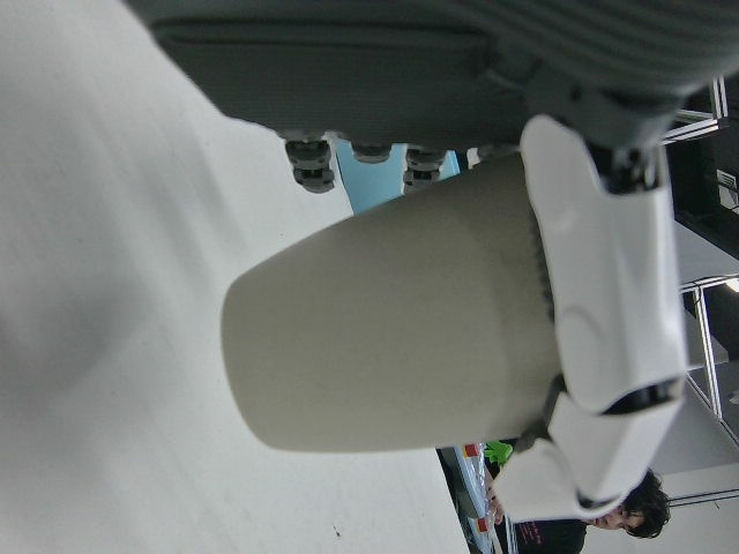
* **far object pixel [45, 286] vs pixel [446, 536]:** pixel [446, 536]
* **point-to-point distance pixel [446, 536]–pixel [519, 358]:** 60 cm
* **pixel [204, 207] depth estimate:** 29 cm
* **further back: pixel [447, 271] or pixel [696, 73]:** pixel [447, 271]
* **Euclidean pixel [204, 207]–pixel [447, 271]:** 22 cm
